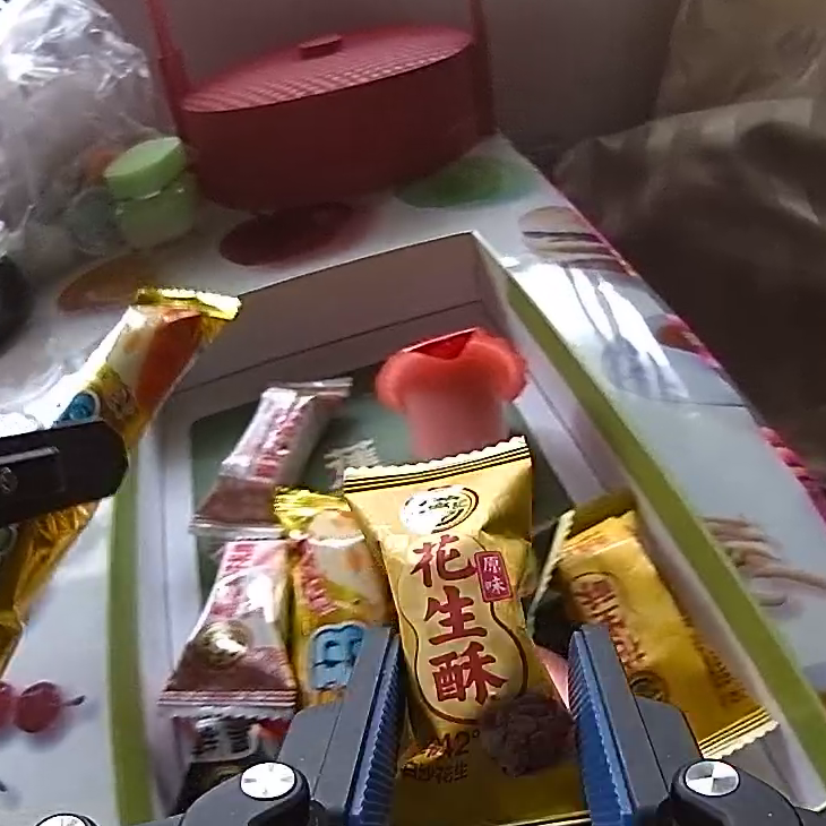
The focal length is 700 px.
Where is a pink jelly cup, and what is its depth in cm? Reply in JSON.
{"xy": [449, 394], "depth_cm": 20.6}
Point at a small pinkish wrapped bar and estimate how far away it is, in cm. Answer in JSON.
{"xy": [274, 450], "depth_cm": 21.7}
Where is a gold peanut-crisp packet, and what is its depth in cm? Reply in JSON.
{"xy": [466, 603], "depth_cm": 11.6}
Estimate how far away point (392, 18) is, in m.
0.525
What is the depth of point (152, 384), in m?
0.166
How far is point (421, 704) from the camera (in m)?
0.108
